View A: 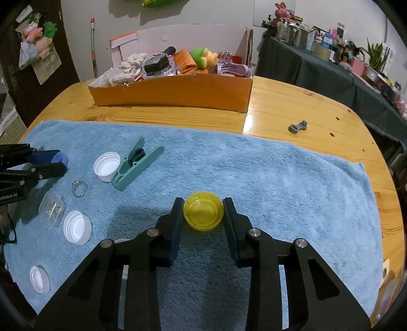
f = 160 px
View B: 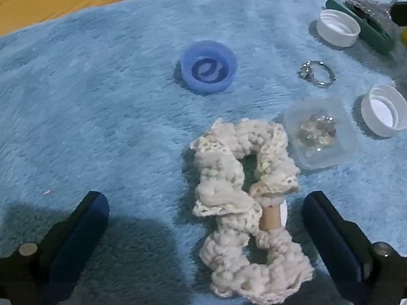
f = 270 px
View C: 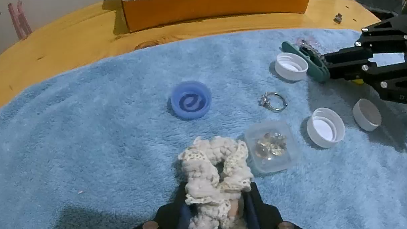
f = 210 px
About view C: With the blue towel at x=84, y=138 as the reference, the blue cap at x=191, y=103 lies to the right in the picture.
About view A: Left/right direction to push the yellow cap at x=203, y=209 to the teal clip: left.
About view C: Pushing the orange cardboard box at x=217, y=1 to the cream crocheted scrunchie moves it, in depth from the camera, closer
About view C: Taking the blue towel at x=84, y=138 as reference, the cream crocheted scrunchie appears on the right side in the photo.
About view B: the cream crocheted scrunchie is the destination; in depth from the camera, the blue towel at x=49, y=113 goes closer
